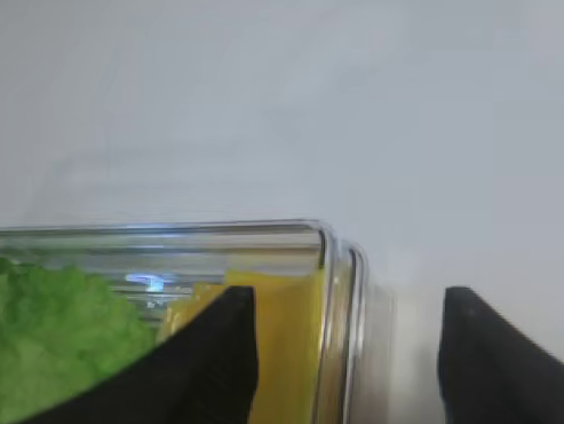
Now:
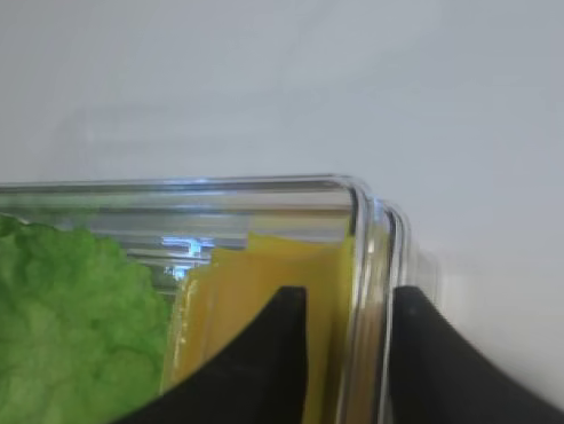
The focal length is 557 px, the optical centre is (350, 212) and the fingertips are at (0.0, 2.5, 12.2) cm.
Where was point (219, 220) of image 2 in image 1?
[200, 259]
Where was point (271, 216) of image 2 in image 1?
[250, 253]
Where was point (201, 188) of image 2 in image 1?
[184, 231]
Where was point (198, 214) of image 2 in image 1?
[181, 254]
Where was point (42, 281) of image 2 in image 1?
[32, 316]
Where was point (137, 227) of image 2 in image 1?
[124, 266]
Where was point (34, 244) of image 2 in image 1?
[25, 282]
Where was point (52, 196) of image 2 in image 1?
[43, 238]
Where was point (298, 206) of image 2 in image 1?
[276, 245]
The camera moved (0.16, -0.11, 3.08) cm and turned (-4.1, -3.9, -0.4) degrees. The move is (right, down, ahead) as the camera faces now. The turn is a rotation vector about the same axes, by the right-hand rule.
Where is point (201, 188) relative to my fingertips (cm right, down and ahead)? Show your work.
Same point in image 1: (184, 231)
Lens distortion: small
Corrected for the turn = (184, 231) rotated by (4.1, 3.9, 0.4) degrees = (225, 190)
Shift in x = 225 − 201 = 24 px
Pixels from centre = 225 − 350 = -125 px
Depth = (focal length × move right − pixels from centre × move ahead) / shift = (557 × 0.16 − (-125) × 3.08) / 24 = (89.12 − (-385)) / 24 = 474.12 / 24 = 19.8 cm
Right of the camera = (x − centre x) × depth / focal length = (201 − 350) × 19.8 / 557 = -5.3 cm
Down from the camera = (y − centre y) × depth / focal length = (188 − 212) × 19.8 / 557 = -0.9 cm
Offset = (right, down, depth) − fingertips = (-5.3, -0.9, 19.8) − (0.0, 2.5, 12.2) = (-5.3, -3.4, 7.6) cm
Between the fingers? no
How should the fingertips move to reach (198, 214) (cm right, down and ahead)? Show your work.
Same point in image 1: (181, 254)
Lens distortion: small
Corrected for the turn = (181, 254) rotated by (4.1, 3.9, 0.4) degrees = (222, 213)
Shift in x = 222 − 198 = 24 px
Pixels from centre = 222 − 350 = -128 px
Depth = (focal length × move right − pixels from centre × move ahead) / shift = (557 × 0.16 − (-128) × 3.08) / 24 = (89.12 − (-394.24)) / 24 = 483.36 / 24 = 20.1 cm
Right of the camera = (x − centre x) × depth / focal length = (198 − 350) × 20.1 / 557 = -5.5 cm
Down from the camera = (y − centre y) × depth / focal length = (214 − 212) × 20.1 / 557 = 0.1 cm
Offset = (right, down, depth) − fingertips = (-5.5, 0.1, 20.1) − (0.0, 2.5, 12.2) = (-5.5, -2.4, 7.9) cm
Between the fingers? no
